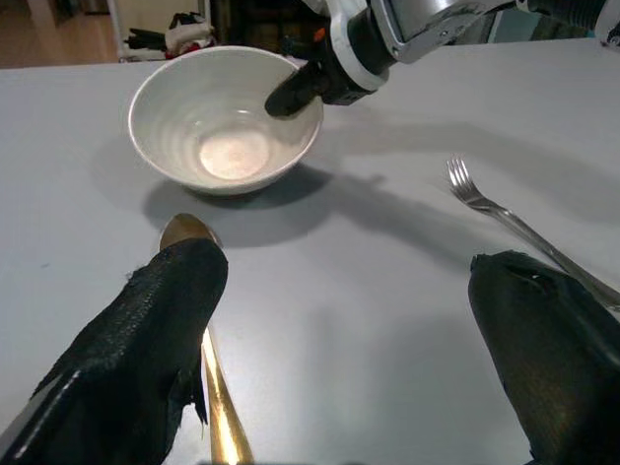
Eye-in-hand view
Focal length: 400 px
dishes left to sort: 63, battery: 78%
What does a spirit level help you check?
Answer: It helps you check whether a surface is perfectly horizontal or vertical.
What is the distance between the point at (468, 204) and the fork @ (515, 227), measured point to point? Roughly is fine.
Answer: 4 cm
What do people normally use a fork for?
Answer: It is used for picking up and eating food.
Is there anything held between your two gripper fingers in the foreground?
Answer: No, nothing is held between them.
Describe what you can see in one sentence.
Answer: A white bowl, a gold-coloured spoon and a silver fork are on a pale table, with another robot arm's gripper at the bowl's rim and two dark gripper fingers in the foreground.
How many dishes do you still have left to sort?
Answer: I have 63 dishes left to sort.
